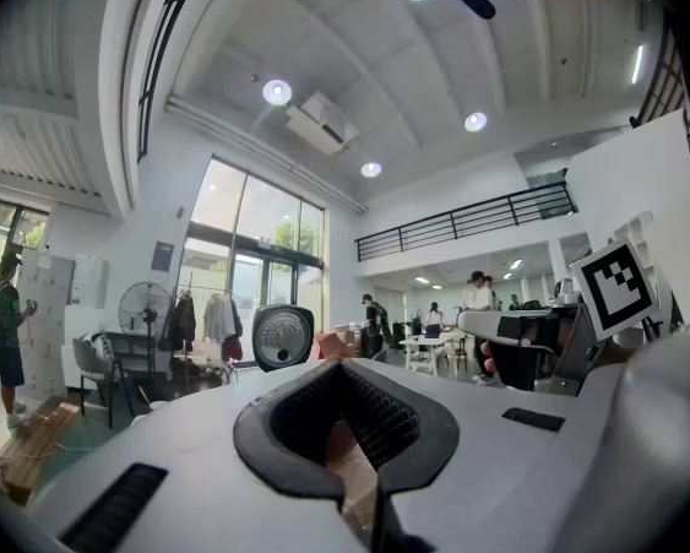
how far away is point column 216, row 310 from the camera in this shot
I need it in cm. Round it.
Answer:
265 centimetres
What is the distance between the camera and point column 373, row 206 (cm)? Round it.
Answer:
608 centimetres
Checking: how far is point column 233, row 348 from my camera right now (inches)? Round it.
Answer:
108 inches
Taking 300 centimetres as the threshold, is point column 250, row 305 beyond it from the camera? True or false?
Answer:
true
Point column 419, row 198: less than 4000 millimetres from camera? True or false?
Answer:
false
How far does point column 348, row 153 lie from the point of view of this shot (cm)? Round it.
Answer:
483 centimetres
